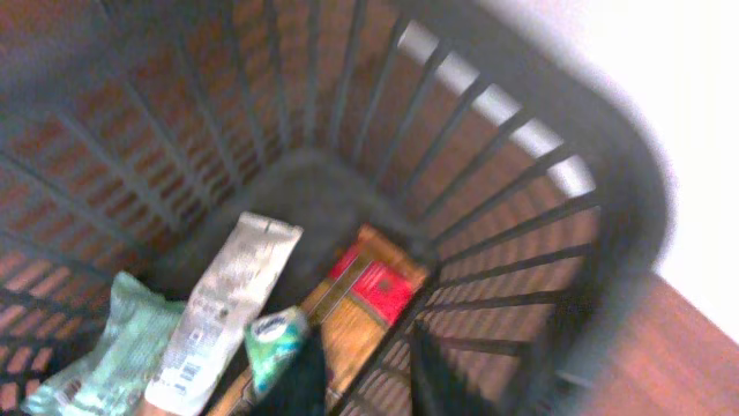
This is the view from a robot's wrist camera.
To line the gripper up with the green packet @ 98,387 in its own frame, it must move 0.20 meters down.
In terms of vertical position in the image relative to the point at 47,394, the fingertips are further up.
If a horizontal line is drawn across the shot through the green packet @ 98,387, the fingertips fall above it.
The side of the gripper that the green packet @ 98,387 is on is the left.
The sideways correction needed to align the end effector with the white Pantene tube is 0.13 meters left.
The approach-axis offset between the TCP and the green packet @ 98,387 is 0.14 meters.
